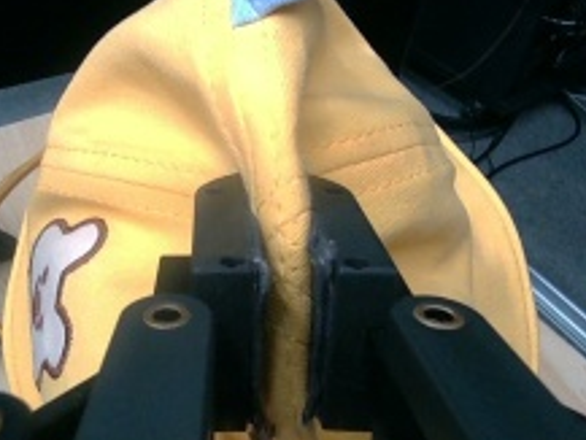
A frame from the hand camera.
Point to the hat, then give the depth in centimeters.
(274, 147), 9.5 cm
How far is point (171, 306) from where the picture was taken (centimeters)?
7.2
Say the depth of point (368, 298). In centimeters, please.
8.0
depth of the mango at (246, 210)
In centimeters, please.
Not in view.
